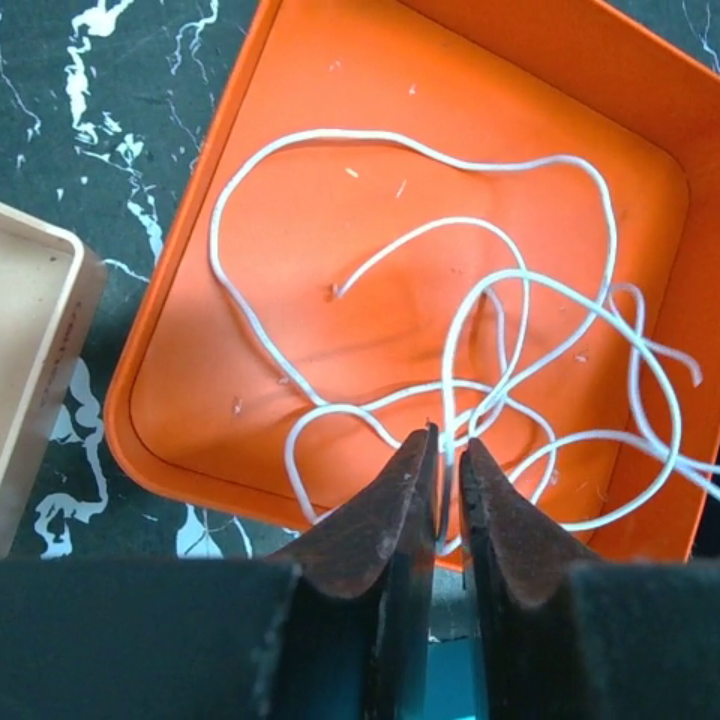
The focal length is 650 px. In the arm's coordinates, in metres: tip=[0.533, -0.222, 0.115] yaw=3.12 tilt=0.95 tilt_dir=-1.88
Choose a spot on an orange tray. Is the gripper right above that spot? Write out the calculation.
Orange tray: pixel (504, 78)
Going straight down, the gripper lands at: (361, 420)
Error right in the picture ≈ 0.056 m
Error up in the picture ≈ 0.131 m
Picture right, in the arm's axes = (cos(yaw), sin(yaw)) = (cos(3.12), sin(3.12)) = (-1.000, 0.022)
Picture up, in the arm's axes = (-sin(yaw), cos(yaw)) = (-0.022, -1.000)
Move = error right × picture right + error up × picture up = 0.056 × (-1.000, 0.022) + 0.131 × (-0.022, -1.000) = (-0.059, -0.130) m
Target = tip + move = (0.533, -0.222) + (-0.059, -0.130) = (0.474, -0.352) m
Distance to move = √((-0.059)² + (-0.130)²) = 0.143 m
Lined up (within 0.02 m)? 0.143 ≥ 0.02, so no
